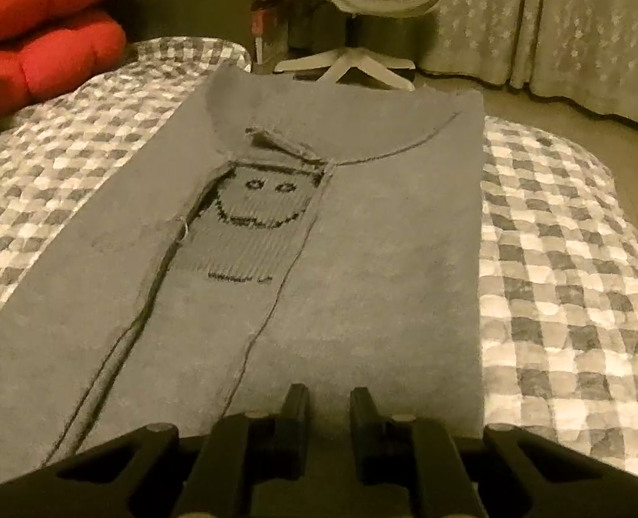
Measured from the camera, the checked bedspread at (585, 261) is 10.0 in away.
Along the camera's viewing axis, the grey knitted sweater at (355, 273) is 9.0 in out.
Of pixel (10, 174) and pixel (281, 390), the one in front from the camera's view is pixel (281, 390).
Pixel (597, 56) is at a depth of 56.3 in.
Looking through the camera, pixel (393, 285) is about 8.7 in away.
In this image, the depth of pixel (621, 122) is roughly 63.3 in.
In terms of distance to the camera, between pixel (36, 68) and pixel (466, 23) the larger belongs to pixel (466, 23).
